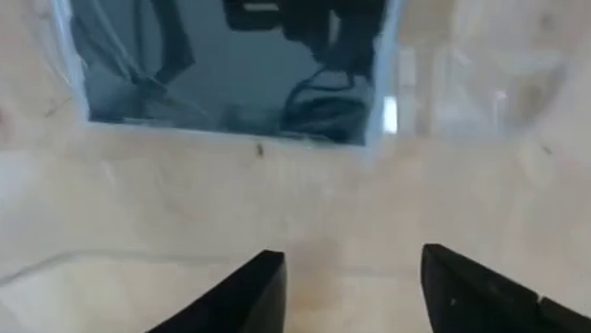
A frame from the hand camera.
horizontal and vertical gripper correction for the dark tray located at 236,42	Left 4.5 centimetres, up 5.0 centimetres.
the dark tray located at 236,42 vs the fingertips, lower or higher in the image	Higher.
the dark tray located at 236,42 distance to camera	18.2 centimetres.
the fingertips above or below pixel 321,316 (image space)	Above.
